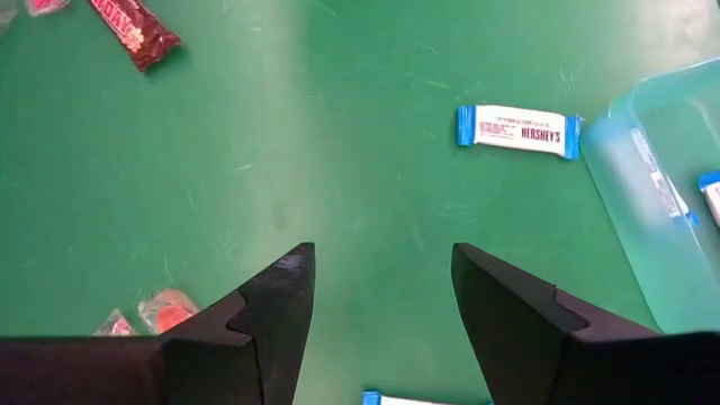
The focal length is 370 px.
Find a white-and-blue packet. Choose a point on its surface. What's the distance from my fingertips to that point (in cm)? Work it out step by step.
Where the fingertips would meet: at (394, 264), depth ≈ 10.9 cm
White-and-blue packet: at (520, 127), depth ≈ 27.9 cm
Ahead = object depth - fingertip depth = 27.9 - 10.9 = 17.0 cm
Right of the fingertips ≈ 11.3 cm
Down from the fingertips ≈ -7.5 cm
Straight-line distance = √(ahead² + right² + down²) = √(17.0² + 11.3² + (-7.5)²) = 21.7 cm
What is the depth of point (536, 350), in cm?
6.8
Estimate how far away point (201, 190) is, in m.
0.273
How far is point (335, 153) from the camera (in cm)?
28.2
